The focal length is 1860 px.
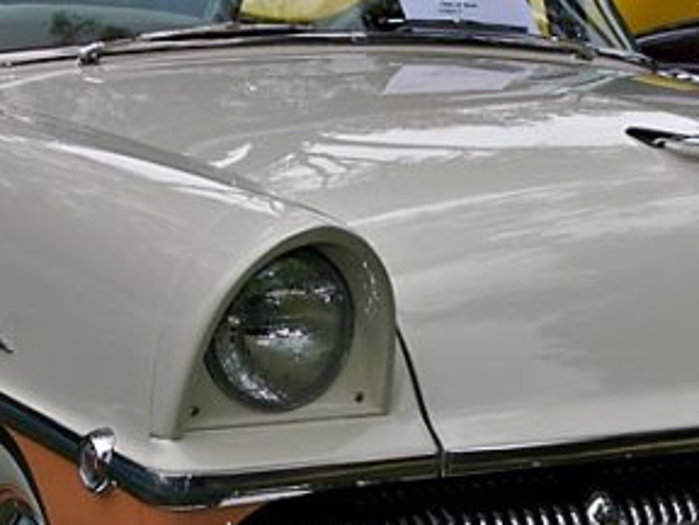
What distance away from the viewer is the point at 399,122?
2812 mm

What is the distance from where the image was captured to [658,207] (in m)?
2.50

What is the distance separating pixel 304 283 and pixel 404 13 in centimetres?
150

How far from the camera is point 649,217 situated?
2478 millimetres

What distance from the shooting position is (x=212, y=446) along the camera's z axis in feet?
6.84

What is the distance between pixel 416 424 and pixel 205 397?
250mm

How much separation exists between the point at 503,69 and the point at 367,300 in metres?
1.33

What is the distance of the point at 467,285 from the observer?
231cm

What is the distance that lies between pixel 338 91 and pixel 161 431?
109 centimetres

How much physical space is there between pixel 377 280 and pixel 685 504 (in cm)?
51

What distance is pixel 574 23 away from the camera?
12.5 feet

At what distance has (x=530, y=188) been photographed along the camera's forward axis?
2515mm

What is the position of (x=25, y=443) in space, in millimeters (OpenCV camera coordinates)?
(-404, 226, 2336)

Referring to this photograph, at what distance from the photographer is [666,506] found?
7.55ft

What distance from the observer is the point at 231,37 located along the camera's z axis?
3.36 m

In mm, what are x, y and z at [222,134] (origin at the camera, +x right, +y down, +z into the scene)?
(-185, -185, 2732)

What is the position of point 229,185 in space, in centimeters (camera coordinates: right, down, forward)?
(-15, -9, 230)
